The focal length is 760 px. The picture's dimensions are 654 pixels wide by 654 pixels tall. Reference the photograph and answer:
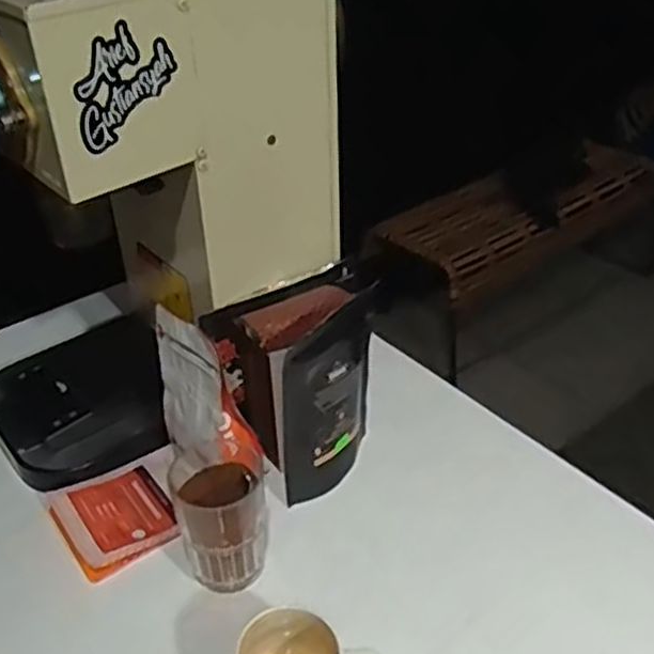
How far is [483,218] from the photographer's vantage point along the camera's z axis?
2.345m

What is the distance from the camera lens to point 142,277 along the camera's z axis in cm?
108.2

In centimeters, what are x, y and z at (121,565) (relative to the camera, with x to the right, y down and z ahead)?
(-18.8, 21.8, 68.7)

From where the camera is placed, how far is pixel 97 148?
24.08 inches

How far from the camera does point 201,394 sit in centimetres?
70.2

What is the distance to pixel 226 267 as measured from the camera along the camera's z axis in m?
0.768

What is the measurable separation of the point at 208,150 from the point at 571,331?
204.7cm

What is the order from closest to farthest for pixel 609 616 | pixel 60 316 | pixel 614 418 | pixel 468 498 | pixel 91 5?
pixel 91 5, pixel 609 616, pixel 468 498, pixel 60 316, pixel 614 418

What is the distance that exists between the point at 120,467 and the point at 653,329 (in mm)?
2210

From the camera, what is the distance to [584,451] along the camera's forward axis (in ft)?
6.935

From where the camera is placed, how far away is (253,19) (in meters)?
0.648

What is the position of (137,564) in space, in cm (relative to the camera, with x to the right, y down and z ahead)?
(-17.4, 21.8, 69.1)

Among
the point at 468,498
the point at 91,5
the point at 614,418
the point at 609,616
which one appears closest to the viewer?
the point at 91,5

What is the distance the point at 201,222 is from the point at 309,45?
194mm

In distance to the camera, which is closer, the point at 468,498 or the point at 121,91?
the point at 121,91

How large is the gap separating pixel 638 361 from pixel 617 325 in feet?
0.658

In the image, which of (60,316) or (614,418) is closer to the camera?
(60,316)

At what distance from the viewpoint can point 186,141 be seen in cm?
67.2

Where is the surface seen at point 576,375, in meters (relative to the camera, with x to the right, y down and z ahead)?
(0.747, 0.145, 2.355)

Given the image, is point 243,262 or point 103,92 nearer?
point 103,92

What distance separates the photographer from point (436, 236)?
2.236 m

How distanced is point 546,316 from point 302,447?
202.5cm

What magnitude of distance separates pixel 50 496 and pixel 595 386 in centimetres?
190.5
